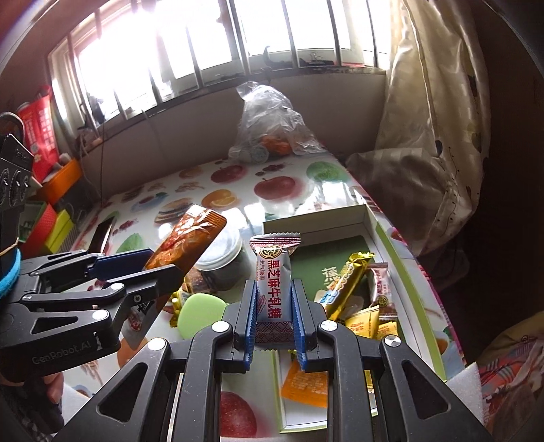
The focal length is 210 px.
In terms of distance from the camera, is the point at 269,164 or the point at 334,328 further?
the point at 269,164

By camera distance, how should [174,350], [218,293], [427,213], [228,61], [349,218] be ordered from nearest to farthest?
[174,350]
[218,293]
[349,218]
[427,213]
[228,61]

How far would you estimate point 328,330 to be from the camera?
0.07 meters

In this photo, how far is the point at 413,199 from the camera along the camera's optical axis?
464 mm

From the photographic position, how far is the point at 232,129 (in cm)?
55.2

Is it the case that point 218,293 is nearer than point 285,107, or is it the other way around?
point 218,293

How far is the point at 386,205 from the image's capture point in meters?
0.52

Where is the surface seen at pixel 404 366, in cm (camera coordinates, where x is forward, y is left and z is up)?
(5.2, -4.8, -4.8)

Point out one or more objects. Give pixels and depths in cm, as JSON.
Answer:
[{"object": "orange snack pouch", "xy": [190, 238], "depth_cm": 13.9}, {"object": "pink-and-white candy bar", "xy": [274, 284], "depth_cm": 11.1}, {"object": "open snack box", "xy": [406, 272], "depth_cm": 17.9}, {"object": "fruit-patterned bench", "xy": [238, 190], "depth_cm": 42.0}, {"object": "lidded jar", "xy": [224, 262], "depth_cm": 21.6}]

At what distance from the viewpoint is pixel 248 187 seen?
42.3 cm

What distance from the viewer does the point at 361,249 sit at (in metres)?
0.25

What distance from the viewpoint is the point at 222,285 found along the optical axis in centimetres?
24.3

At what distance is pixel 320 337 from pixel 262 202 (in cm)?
31.5

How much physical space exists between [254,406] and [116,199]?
703mm

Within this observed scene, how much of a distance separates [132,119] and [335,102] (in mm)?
633

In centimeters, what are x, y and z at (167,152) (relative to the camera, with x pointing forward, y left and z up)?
(56.6, 32.5, 24.9)

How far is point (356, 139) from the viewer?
1.975 feet

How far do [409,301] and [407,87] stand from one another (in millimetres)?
618
